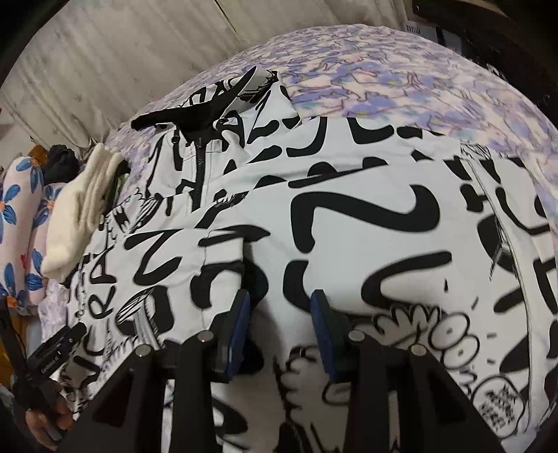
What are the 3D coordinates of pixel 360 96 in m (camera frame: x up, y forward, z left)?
(0.193, 0.228, -0.110)

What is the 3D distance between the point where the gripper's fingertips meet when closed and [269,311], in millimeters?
14

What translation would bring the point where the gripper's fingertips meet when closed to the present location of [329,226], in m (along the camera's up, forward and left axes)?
(0.045, 0.019, -0.034)

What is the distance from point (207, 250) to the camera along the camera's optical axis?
0.152 metres

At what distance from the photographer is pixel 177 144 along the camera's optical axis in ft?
0.887

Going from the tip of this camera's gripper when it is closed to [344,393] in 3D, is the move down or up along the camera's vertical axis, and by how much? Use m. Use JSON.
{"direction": "down", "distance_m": 0.050}

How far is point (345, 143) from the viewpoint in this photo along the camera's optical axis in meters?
0.189

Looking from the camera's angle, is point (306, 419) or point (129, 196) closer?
point (306, 419)

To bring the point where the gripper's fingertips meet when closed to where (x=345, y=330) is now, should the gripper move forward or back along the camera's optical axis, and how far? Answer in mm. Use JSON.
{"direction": "back", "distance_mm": 47}

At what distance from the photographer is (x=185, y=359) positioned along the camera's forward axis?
0.208ft

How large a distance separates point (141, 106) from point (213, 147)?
112.1 centimetres

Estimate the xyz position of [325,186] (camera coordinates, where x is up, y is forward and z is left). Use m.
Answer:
(0.041, 0.163, -0.036)

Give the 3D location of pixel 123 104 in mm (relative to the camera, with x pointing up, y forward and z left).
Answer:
(766, 784, 884)

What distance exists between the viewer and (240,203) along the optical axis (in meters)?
0.183

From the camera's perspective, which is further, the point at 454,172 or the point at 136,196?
the point at 136,196

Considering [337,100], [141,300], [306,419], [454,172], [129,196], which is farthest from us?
[129,196]

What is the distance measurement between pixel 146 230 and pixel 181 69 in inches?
42.04

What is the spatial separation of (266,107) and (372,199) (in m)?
0.182

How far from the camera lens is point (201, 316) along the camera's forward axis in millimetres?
123

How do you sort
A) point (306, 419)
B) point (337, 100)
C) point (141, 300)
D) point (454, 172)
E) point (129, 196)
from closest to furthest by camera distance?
point (306, 419), point (454, 172), point (141, 300), point (337, 100), point (129, 196)

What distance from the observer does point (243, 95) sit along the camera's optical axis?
0.262m

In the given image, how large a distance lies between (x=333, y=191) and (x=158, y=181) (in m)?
0.234

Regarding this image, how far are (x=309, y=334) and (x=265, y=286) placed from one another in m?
0.044

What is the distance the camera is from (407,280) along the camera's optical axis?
0.114 m

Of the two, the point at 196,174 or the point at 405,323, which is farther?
the point at 196,174

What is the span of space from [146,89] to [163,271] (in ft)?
3.967

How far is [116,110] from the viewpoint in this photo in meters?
0.793
